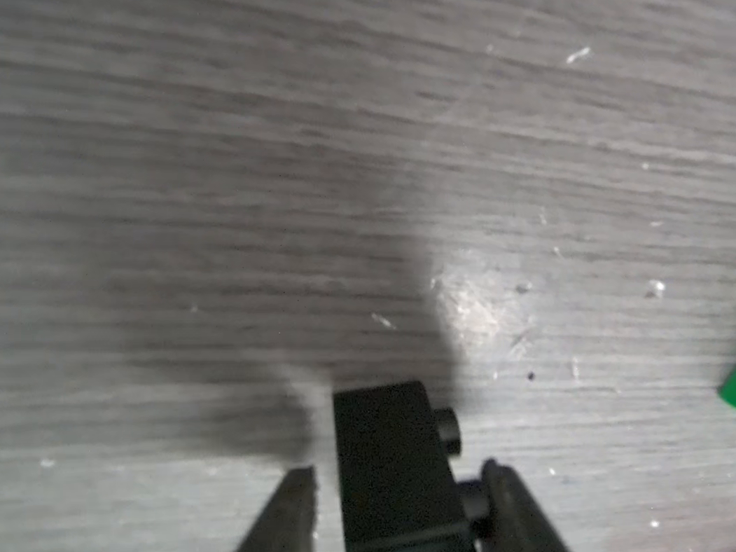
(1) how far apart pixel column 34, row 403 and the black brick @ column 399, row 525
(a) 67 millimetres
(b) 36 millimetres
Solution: a
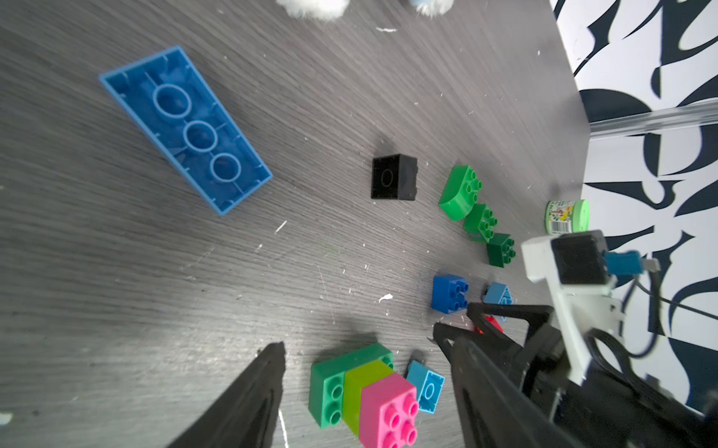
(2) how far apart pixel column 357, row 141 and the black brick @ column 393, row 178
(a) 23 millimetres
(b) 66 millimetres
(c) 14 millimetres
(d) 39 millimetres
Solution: d
